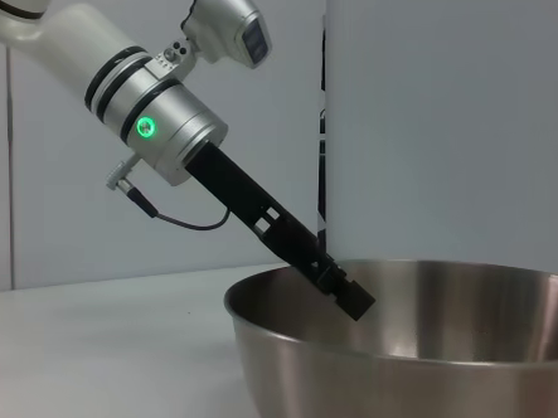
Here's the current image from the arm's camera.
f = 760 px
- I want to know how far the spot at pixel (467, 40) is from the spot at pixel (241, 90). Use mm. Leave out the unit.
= 276
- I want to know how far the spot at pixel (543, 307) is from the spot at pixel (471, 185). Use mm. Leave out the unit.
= 369
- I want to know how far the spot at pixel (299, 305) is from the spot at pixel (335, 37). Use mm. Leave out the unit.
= 565
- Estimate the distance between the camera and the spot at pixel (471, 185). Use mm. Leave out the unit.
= 775
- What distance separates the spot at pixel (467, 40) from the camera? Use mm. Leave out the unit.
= 762
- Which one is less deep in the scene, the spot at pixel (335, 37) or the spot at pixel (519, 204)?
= spot at pixel (519, 204)
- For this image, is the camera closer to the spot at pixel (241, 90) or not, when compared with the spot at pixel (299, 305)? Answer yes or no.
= no
